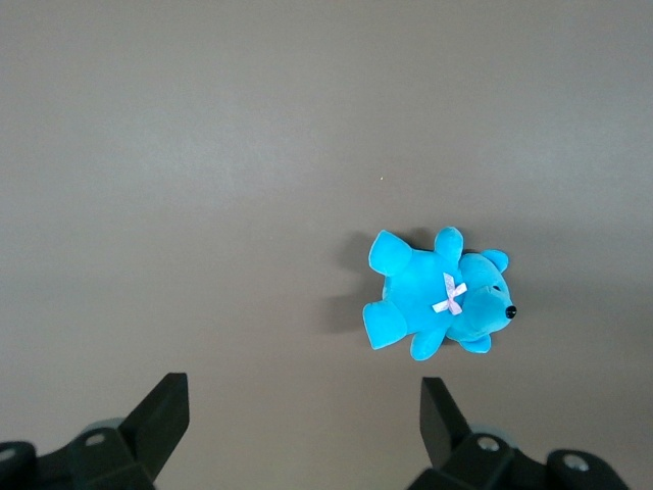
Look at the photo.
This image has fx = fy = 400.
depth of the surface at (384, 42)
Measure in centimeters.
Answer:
~49.7 cm.
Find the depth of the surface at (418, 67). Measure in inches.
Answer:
~19.7 in.
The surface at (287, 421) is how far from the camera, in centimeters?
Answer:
~59.2 cm.
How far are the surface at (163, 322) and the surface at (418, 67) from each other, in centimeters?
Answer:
~49.4 cm.
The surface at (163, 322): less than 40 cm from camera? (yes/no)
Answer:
No.
